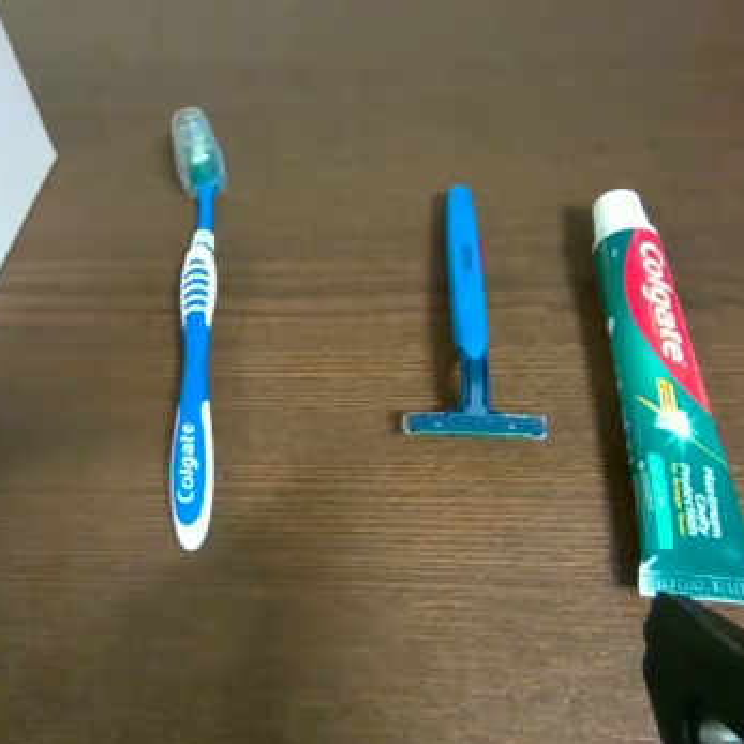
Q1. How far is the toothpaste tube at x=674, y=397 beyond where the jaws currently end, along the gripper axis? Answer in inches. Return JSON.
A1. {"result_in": 4.5}

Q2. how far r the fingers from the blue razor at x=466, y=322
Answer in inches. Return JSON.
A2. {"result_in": 6.2}

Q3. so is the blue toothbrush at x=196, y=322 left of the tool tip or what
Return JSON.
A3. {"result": true}

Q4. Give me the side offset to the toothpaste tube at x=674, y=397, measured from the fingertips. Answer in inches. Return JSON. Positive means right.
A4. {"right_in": 4.6}

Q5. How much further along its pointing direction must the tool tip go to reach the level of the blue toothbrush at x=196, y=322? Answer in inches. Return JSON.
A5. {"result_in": 6.3}

